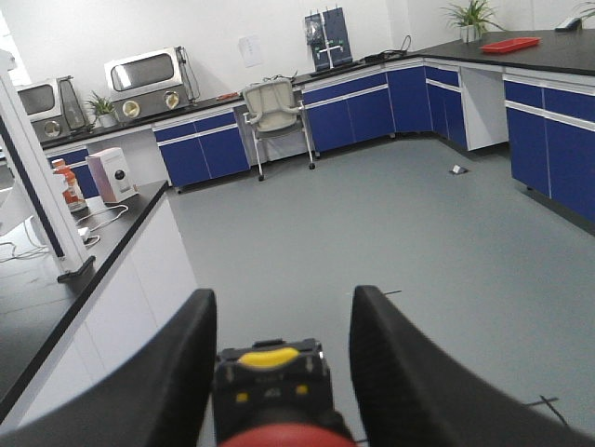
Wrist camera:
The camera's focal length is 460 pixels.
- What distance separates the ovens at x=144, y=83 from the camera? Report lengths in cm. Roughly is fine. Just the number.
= 445
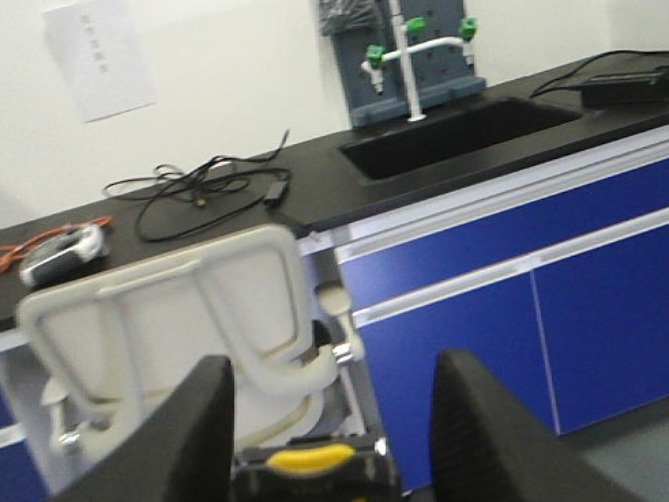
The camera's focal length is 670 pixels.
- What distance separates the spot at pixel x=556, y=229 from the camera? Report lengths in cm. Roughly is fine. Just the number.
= 140
